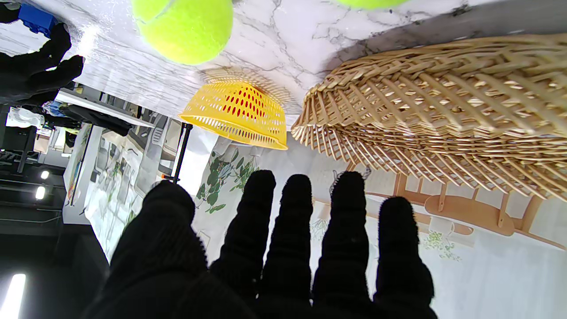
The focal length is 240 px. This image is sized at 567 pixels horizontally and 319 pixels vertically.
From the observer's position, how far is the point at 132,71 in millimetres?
468

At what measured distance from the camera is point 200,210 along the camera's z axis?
110.1 centimetres

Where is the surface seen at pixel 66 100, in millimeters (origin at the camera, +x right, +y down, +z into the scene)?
(-1210, -395, 1367)

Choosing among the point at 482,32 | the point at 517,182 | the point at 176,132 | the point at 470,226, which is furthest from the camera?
the point at 176,132

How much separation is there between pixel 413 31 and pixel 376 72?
0.121 ft

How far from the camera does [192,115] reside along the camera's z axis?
1.169 feet

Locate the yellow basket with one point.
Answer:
[237, 114]

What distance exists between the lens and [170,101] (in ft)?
2.134

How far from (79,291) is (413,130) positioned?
17.344 feet

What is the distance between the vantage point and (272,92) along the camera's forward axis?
36.9 centimetres

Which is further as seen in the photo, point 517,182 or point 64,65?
point 64,65

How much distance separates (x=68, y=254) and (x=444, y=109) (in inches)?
236.47

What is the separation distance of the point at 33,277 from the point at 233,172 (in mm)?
4869

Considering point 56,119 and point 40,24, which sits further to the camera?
point 56,119

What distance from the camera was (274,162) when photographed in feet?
3.056

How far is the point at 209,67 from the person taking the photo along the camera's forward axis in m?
0.341

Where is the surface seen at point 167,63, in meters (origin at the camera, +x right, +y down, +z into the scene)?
(-0.170, -0.162, 0.370)

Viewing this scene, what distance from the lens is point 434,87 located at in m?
0.149
